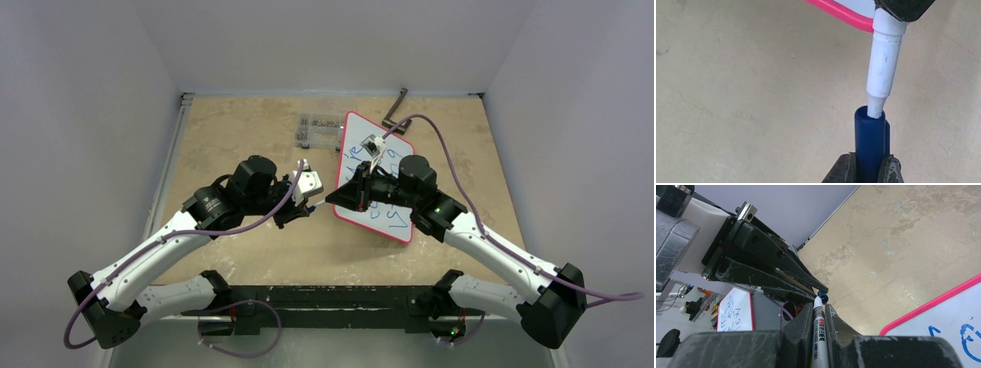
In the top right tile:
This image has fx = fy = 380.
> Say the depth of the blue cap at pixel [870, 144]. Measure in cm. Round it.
13 centimeters
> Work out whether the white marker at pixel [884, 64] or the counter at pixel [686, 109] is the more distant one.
The counter
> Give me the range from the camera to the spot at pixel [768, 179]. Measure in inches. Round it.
15 inches
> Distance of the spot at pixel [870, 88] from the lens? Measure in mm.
118 millimeters
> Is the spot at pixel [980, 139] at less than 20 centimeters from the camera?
Nope
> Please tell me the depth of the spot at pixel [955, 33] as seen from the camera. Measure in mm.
356 millimeters
